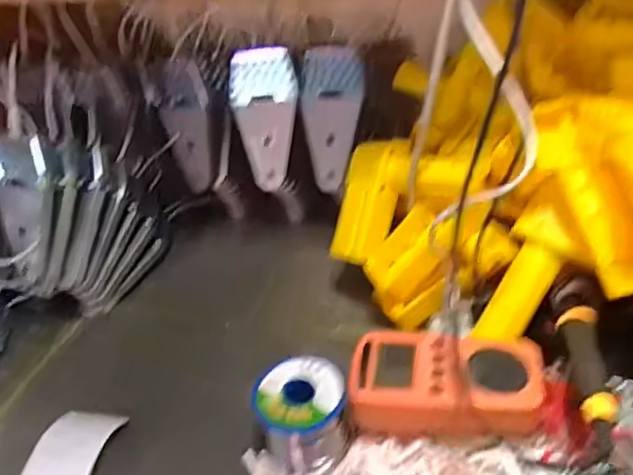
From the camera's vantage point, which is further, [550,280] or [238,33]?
[238,33]

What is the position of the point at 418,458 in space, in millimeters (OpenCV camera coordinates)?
(71, 154, 414)

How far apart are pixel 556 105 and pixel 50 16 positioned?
1.589 ft

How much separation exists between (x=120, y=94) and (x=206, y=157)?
10.4 cm

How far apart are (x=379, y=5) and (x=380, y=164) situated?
22.8 cm

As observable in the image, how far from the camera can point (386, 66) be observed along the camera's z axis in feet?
2.03

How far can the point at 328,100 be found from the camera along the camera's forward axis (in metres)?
0.60

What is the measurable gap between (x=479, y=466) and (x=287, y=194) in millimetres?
361

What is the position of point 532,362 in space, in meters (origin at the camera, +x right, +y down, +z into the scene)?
(0.151, 0.087, 0.414)

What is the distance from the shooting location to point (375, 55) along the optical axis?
610 millimetres

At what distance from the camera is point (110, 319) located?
1.962ft

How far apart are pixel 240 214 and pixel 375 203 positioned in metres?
0.23

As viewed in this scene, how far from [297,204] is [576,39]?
0.33 meters

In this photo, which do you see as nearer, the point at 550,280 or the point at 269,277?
the point at 550,280

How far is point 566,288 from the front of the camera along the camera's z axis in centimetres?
45.1

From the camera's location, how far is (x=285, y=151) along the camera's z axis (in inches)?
24.39

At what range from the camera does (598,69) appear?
1.472ft

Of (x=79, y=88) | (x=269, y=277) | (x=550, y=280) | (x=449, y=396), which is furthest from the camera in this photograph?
(x=269, y=277)

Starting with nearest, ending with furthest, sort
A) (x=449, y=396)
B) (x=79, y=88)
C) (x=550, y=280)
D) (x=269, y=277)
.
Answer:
(x=449, y=396) → (x=550, y=280) → (x=79, y=88) → (x=269, y=277)

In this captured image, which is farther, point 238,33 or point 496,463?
point 238,33

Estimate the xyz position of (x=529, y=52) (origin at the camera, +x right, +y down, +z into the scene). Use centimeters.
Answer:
(17.0, -14.7, 47.2)

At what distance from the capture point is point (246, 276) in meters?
0.67

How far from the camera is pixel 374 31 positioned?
2.216ft
